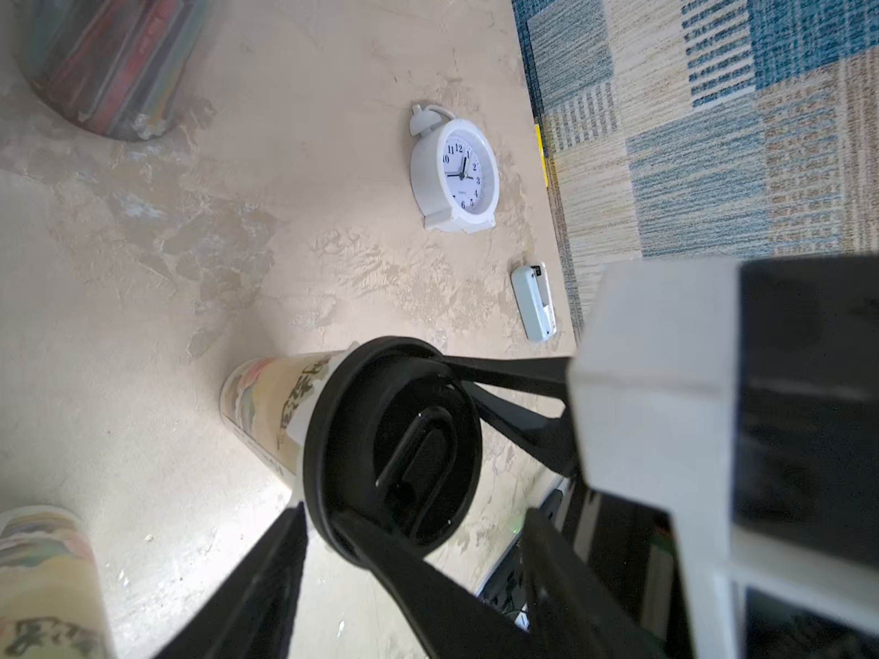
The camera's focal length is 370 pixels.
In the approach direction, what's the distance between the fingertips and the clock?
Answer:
around 14.2in
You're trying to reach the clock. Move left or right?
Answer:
right
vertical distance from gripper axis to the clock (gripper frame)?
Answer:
2.1in up
